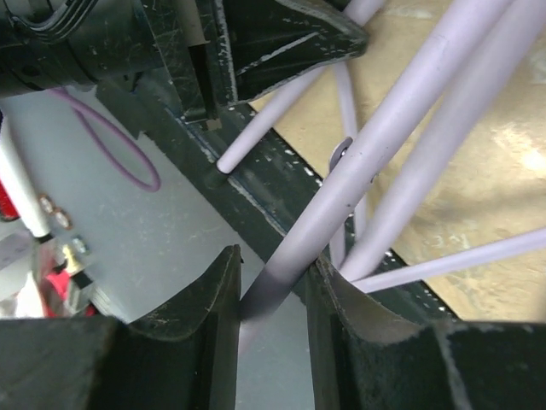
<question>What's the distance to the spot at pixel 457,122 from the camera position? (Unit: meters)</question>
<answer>About 0.161 meters from the camera.</answer>
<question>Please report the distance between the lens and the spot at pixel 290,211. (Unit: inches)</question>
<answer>Roughly 11.9 inches from the viewpoint.</answer>
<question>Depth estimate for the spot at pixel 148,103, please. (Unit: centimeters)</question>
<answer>34.0 centimeters from the camera.</answer>
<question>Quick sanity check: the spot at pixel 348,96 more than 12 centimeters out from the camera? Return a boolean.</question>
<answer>true</answer>
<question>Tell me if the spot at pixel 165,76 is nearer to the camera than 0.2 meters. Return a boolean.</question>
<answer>false</answer>
